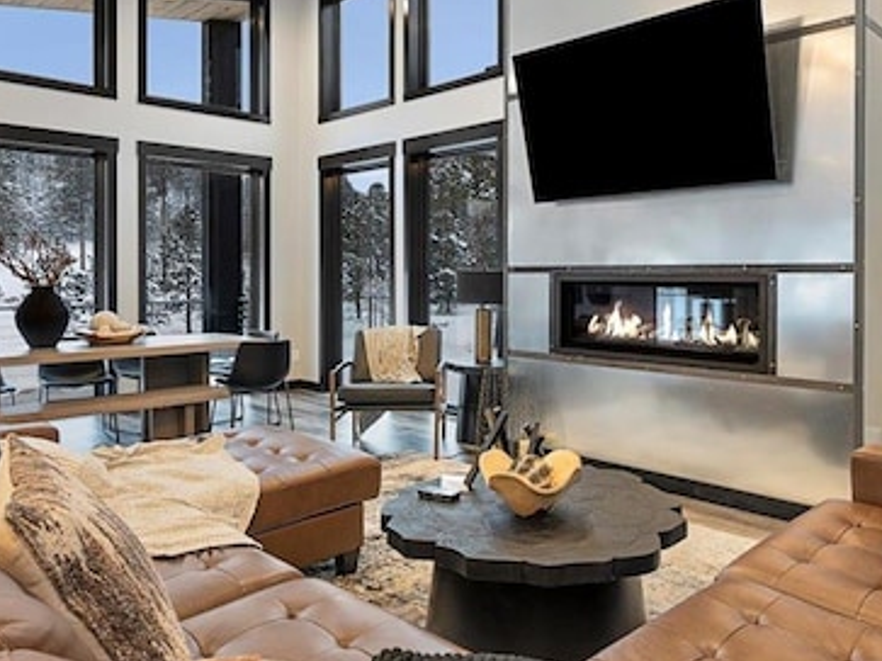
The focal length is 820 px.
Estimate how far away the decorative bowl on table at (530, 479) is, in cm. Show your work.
Opposite edges: (479, 467), (582, 467)
Physical size ≈ 31.6 cm
Size in pixels = 582 - 479 = 103 px
Depth = focal length × physical size / size in pixels = 820 × 31.6 / 103 = 251.6 cm
